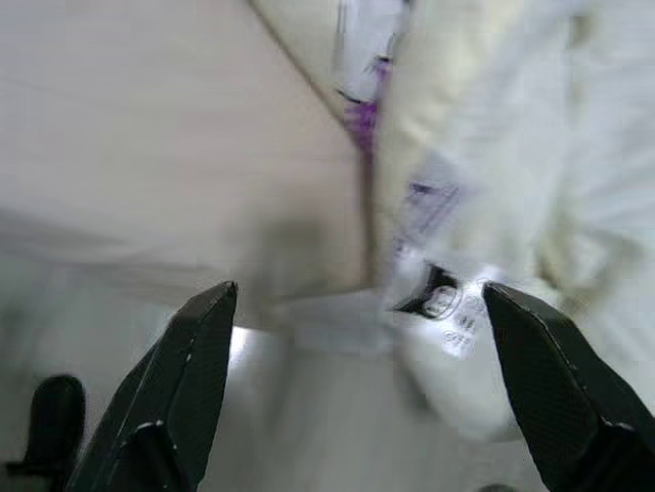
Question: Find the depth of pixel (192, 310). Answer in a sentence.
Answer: The depth is 9.1 cm.

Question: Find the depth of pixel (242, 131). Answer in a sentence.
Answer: The depth is 24.5 cm.

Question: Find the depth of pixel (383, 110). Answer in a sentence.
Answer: The depth is 22.8 cm.

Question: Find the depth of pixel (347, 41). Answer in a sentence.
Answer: The depth is 22.7 cm.

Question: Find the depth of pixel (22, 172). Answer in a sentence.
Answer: The depth is 22.0 cm.

